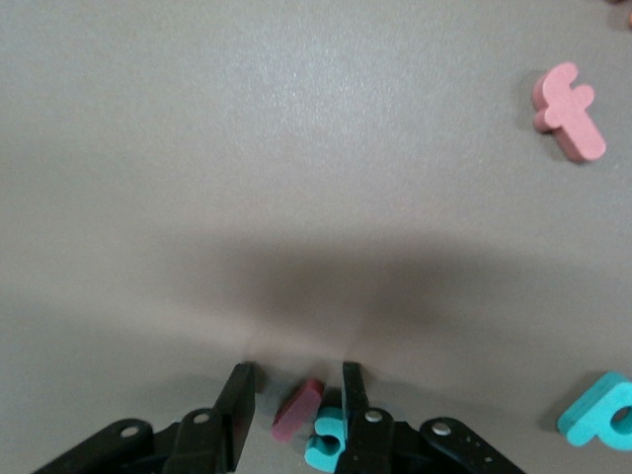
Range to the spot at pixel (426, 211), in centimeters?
14.0 cm
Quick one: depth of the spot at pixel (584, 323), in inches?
5.5 in
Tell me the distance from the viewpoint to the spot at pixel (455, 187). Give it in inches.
5.4 in
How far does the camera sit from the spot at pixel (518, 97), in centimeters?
13.1 cm
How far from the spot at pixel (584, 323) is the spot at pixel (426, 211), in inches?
2.8 in
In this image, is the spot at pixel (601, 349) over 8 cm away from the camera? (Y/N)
Y
